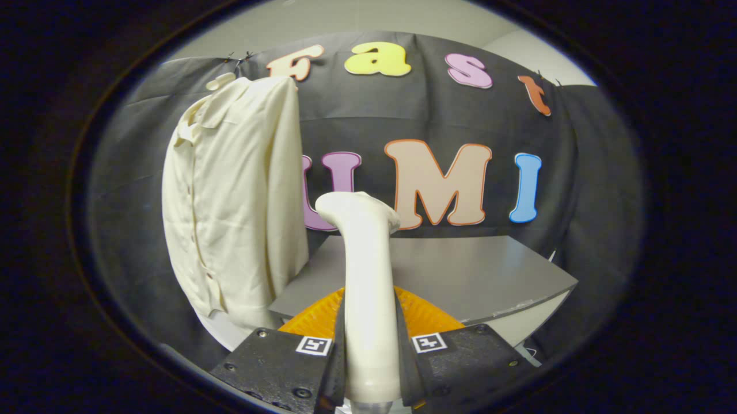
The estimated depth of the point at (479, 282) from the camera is 10 inches.
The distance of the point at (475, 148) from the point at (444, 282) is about 20 inches.
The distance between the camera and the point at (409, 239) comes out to 18 inches.
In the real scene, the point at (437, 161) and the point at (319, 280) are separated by 19 inches, point to point.
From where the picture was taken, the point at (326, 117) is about 20 inches away.
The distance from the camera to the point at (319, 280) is 11 inches.
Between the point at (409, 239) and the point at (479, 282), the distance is 9 inches.
